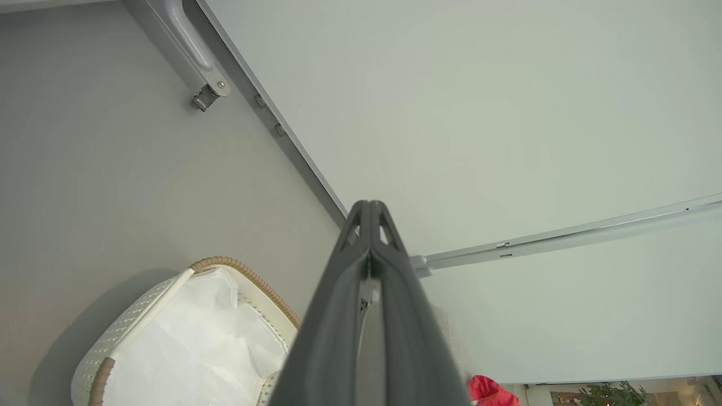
How far is the basket located at 113,343 from the spot at pixel 338,168, in centimetres?
=> 57.7
Between the spot at pixel 338,168 and the basket located at 113,343, which is further from where the shot was taken?
=> spot at pixel 338,168
Report the depth value at the spot at pixel 389,166. (Unit: centimetres)
=> 72.5
